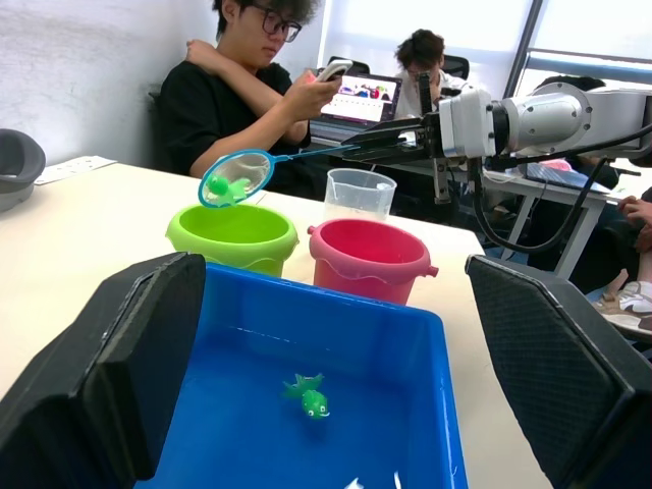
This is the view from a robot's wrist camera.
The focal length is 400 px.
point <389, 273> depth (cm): 31.7
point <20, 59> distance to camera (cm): 60.7
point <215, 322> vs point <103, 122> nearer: point <215, 322>
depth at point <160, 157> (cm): 100.0
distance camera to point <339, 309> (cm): 28.7
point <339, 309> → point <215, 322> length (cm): 9.8
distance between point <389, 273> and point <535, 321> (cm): 25.1
